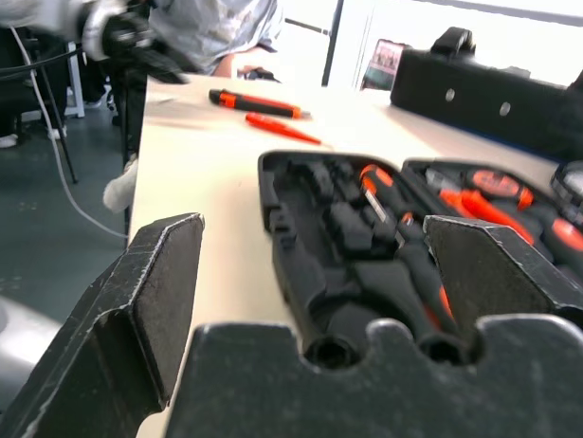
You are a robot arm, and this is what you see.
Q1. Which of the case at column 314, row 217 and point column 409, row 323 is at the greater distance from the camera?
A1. My answer is the case at column 314, row 217.

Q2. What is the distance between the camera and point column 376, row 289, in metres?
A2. Approximately 0.218 m.

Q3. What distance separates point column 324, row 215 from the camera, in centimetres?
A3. It's about 29.5 cm away.

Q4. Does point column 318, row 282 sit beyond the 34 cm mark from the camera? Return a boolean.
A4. false

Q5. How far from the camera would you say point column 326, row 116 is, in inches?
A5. It's about 23.1 in away.

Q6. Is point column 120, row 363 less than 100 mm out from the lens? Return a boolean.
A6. true

